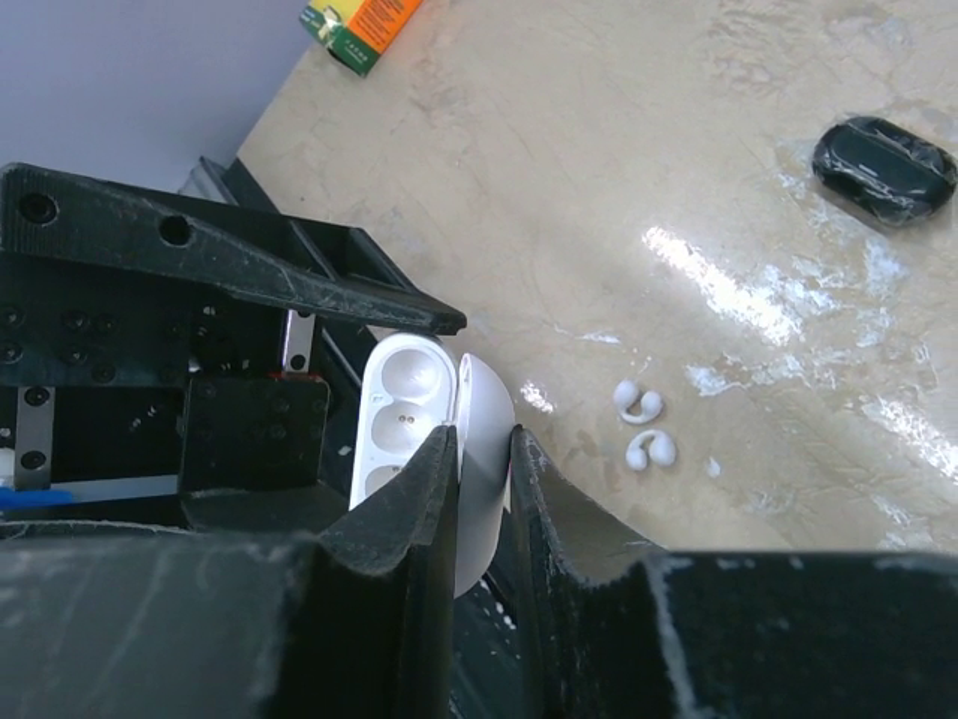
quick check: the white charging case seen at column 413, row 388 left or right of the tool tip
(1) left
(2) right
1

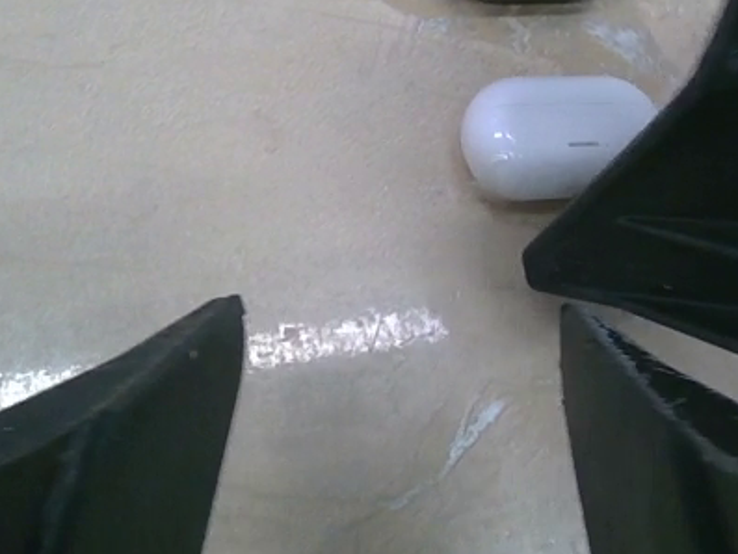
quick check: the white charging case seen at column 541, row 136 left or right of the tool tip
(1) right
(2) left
1

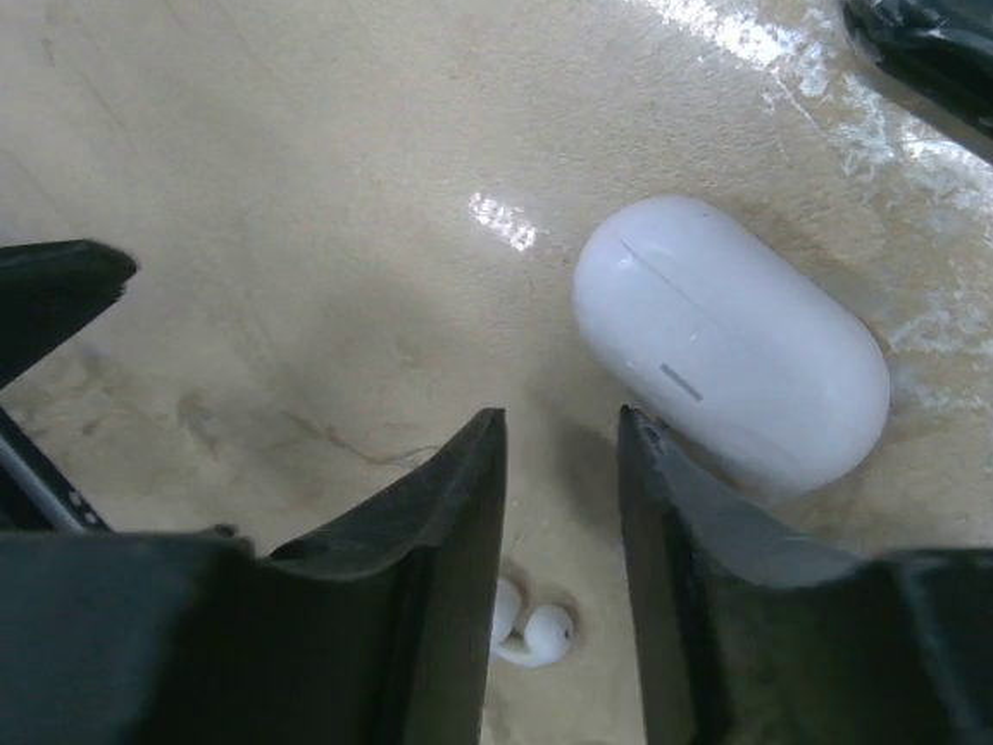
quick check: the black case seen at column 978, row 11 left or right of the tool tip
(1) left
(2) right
2

